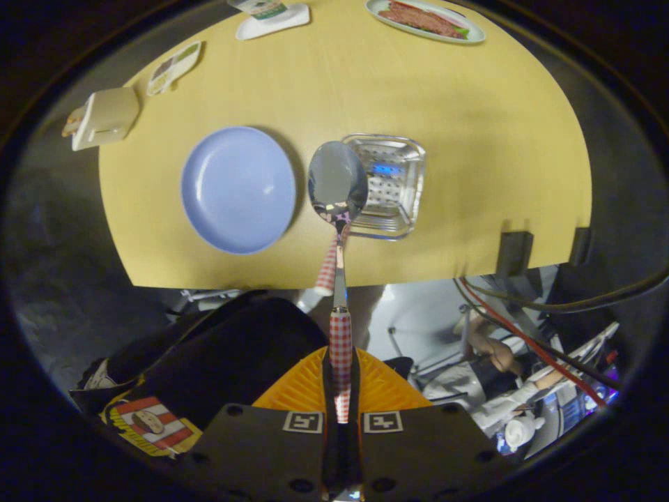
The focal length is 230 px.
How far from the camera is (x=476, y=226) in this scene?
0.954 feet

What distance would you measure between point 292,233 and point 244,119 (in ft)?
0.713

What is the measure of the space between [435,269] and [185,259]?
0.456 metres

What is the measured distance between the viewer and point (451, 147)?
0.813 feet

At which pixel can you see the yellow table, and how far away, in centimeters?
[493, 125], 21.7 centimeters

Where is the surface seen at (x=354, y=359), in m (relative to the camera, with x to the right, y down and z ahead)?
(0.011, 0.069, 0.113)

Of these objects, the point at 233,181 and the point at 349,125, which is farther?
the point at 233,181

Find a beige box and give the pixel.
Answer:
(105,117)

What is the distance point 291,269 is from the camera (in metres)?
0.370

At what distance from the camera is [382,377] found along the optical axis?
9.3 cm

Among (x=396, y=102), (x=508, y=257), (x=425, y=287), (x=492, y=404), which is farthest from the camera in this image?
(x=425, y=287)

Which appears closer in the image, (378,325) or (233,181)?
(233,181)

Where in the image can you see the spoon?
[338, 183]

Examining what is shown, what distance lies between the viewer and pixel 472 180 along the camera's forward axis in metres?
0.263

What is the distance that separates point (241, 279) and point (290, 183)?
22.1 cm

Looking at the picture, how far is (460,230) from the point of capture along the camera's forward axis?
0.976 ft

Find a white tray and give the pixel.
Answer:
(267, 26)

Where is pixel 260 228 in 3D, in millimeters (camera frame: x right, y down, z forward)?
(-110, -39, 329)

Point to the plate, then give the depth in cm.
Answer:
[238, 189], 31.1 cm

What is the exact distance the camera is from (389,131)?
0.252 meters

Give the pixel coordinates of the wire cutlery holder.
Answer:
[392,183]

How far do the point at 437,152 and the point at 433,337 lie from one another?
142.1cm

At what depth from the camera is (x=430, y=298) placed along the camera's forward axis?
116.1cm
